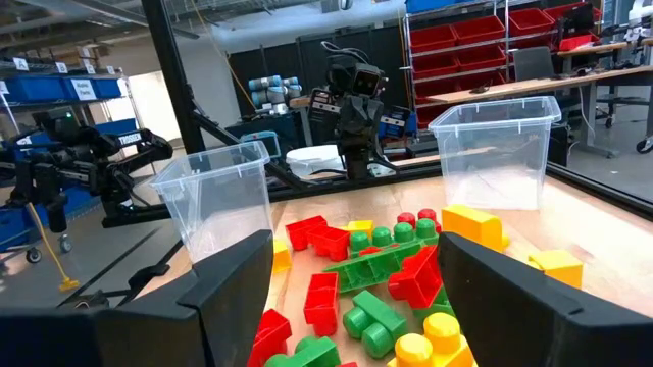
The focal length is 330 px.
If the gripper's shell got scuffed by the small yellow block at (282, 263), which side, left or right in the camera's view, would the scuff most likely be on?
=> Left
With focus locked on the small yellow block at (282, 263), does the green block at (374, 325) sit behind the focus or in front of the focus?
=> In front of the focus
